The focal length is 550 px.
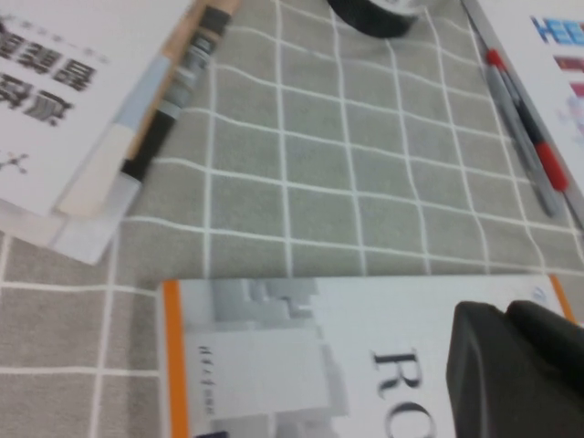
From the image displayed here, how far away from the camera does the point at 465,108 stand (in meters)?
0.436

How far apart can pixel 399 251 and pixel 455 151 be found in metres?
0.109

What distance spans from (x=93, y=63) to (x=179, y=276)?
0.123m

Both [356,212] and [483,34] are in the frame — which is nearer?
[356,212]

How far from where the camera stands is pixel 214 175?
318mm

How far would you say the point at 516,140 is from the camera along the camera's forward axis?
1.449ft

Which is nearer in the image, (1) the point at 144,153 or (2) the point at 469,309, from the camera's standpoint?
(2) the point at 469,309

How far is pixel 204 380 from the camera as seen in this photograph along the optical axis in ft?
0.816

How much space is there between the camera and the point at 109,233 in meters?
0.276

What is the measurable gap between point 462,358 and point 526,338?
16 mm

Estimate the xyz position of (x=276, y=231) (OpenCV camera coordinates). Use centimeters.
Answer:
(-0.6, 0.3, 31.7)

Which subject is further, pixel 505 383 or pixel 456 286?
pixel 456 286

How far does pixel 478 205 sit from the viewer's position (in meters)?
0.392

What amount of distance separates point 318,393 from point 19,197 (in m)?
0.165

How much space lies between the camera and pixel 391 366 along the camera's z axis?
0.955 feet

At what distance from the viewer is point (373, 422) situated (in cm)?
27.5

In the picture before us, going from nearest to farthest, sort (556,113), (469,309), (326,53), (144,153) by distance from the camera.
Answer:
(469,309), (144,153), (326,53), (556,113)

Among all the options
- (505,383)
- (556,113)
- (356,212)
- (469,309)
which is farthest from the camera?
(556,113)

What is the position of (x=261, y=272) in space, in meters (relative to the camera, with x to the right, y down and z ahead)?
(-0.014, 0.025, 0.302)

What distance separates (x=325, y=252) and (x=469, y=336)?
0.224 m

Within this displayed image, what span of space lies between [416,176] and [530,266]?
100 mm

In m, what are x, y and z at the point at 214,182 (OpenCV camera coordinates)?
(-0.041, -0.026, 0.316)

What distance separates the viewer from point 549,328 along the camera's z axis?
98 mm
